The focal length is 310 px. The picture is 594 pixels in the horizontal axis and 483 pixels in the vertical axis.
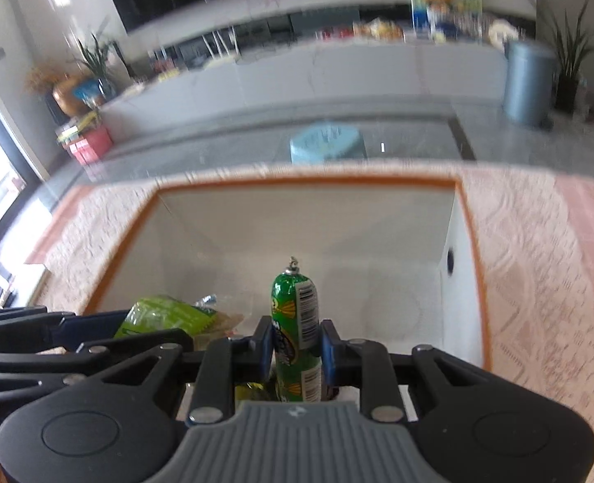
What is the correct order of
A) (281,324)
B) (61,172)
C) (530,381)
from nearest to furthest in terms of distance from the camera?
(281,324) → (530,381) → (61,172)

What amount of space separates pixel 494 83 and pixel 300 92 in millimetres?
994

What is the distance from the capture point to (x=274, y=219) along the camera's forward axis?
0.965ft

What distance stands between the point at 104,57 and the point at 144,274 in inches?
81.60

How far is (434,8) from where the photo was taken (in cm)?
106.4

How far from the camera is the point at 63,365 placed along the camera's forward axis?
74 millimetres

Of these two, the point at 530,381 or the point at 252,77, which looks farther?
the point at 252,77

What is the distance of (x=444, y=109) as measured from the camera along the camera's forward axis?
4.069 feet

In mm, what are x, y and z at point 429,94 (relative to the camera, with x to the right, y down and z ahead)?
(655, -733, 1311)

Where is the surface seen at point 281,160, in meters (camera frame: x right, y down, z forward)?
(-0.064, -0.323, 1.211)

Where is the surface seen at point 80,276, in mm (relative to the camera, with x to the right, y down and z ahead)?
(-350, 54, 410)

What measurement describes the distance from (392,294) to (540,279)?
17.2 cm

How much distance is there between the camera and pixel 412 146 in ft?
3.611

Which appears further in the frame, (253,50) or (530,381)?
(253,50)

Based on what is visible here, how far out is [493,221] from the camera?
31.5 centimetres

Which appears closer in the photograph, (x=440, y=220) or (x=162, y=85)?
(x=440, y=220)

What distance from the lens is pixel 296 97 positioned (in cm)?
148.3

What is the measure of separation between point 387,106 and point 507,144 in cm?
58.9

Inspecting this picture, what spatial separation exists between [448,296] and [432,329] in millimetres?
33

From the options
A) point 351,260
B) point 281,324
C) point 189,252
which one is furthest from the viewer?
point 189,252

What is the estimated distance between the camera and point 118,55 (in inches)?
60.92

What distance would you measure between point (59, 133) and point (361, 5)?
7.591 feet

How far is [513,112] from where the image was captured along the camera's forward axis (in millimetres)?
1093
